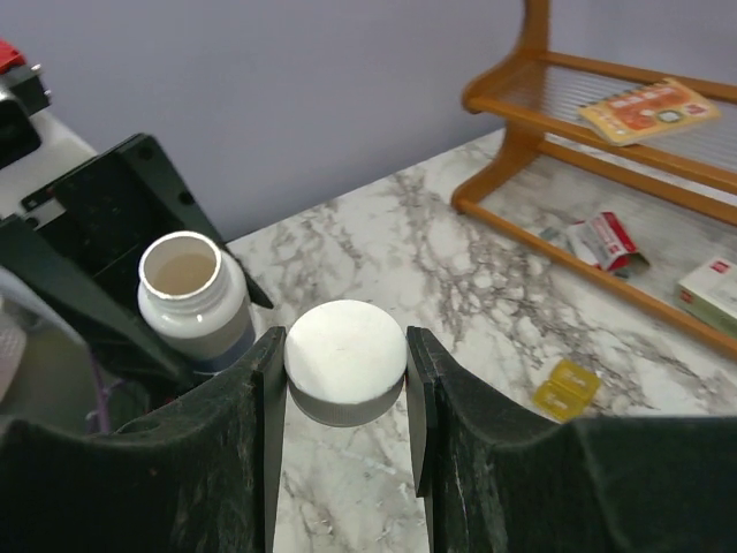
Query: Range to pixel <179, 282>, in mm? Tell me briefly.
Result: Looking through the camera, pixel <179, 282> is about 218 millimetres away.
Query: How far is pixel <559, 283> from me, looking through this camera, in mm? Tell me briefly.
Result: The range from the camera to pixel <559, 283> is 532 millimetres.
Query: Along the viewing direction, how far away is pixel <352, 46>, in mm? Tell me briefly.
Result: The camera is separated from pixel <352, 46> by 657 millimetres.
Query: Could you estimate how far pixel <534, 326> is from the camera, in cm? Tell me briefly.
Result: The z-distance from the camera to pixel <534, 326> is 50.2 centimetres.
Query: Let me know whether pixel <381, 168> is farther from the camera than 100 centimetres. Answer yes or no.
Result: No.
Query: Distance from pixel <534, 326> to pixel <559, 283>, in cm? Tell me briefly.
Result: The 3D distance between pixel <559, 283> and pixel <534, 326> comes to 6.8 centimetres.
